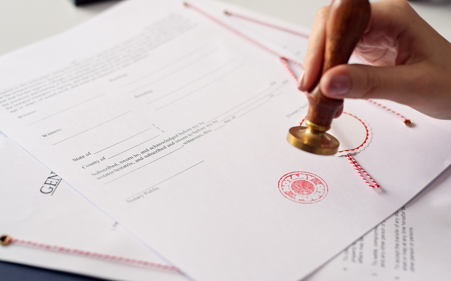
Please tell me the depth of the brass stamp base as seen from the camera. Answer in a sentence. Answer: From where the picture was taken, the brass stamp base is about 0.32 m away.
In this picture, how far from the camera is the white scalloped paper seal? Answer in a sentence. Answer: The camera is separated from the white scalloped paper seal by 0.39 m.
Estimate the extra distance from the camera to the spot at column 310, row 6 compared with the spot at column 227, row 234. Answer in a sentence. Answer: Along the optical axis, the spot at column 310, row 6 is offset behind the spot at column 227, row 234 by 0.24 m.
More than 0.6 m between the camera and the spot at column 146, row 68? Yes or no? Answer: no
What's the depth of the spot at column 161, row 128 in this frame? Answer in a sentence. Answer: The estimated depth of the spot at column 161, row 128 from the camera is 0.39 m.
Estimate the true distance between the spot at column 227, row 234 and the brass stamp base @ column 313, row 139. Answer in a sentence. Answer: The estimated distance from the brass stamp base @ column 313, row 139 to the spot at column 227, row 234 is 0.08 m.
